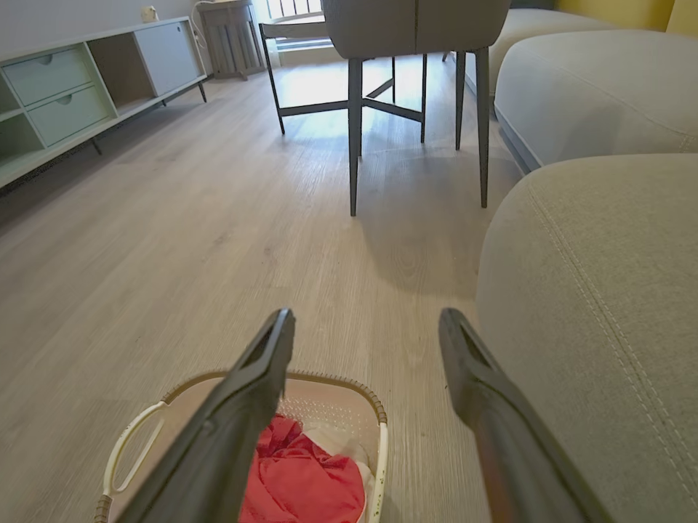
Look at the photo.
[INFO] proximity winner the spot at <263, 295> vs the spot at <294, 27>: spot at <263, 295>
[INFO] depth at the spot at <207, 180> (meters): 1.45
[INFO] the spot at <261, 416> camera depth (meters): 0.09
